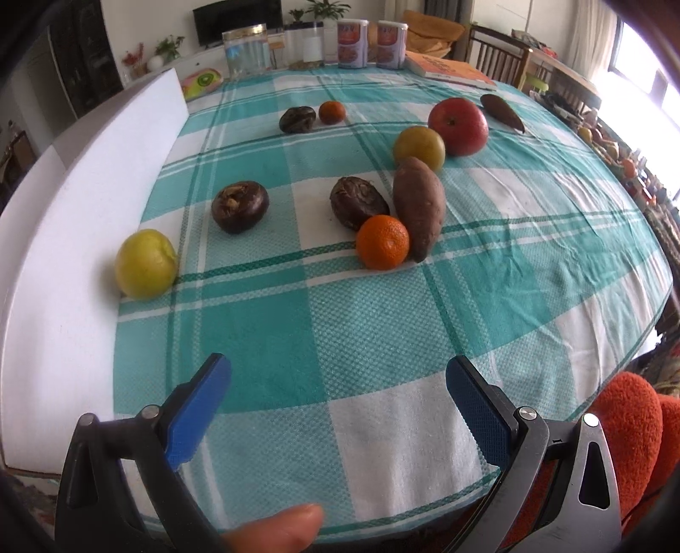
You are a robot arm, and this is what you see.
Is the distance from the camera to pixel <211, 393> greater than the distance to pixel <400, 351>? Answer: no
How much distance separates the camera from pixel <198, 325>? Answer: 15.1 cm
By what amount is pixel <260, 341> deeper than pixel <309, 475>? Answer: 3.7 cm
Who's farther from the camera here, pixel <508, 131> or pixel <184, 156>? Answer: pixel <508, 131>
What is the true 3D distance from pixel <198, 325> to pixel <400, 351>? Answer: 12.6 cm
I need the actual distance from pixel <260, 341> to pixel <508, 131>, not the on-screen one. Answer: 44.1 cm
